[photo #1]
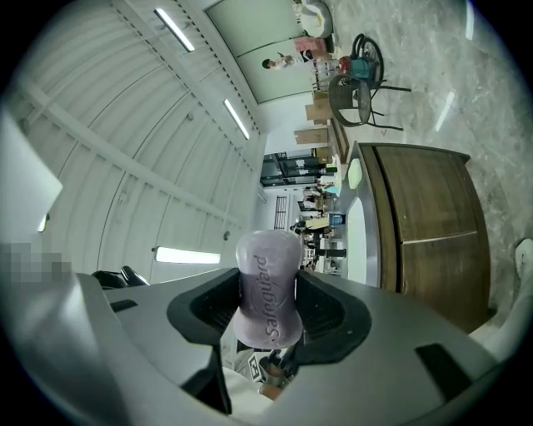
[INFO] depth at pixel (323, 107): 3.08 m
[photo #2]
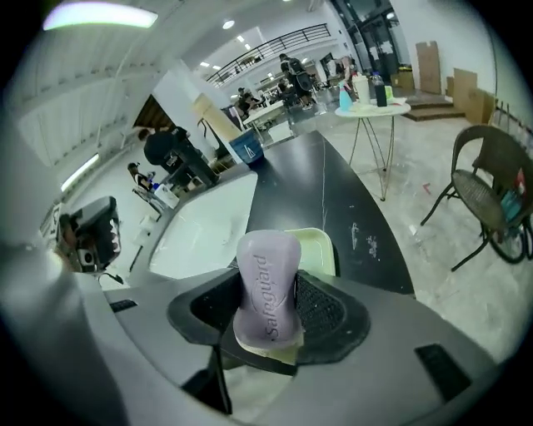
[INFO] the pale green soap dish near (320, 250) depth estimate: 0.12 m
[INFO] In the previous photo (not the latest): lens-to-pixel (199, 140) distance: 2.07 m
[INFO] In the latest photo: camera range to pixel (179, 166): 0.34 m
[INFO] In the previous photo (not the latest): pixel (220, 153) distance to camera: 2.65 m
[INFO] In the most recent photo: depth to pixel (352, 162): 1.22 m
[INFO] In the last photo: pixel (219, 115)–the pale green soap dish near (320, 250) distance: 0.35 m
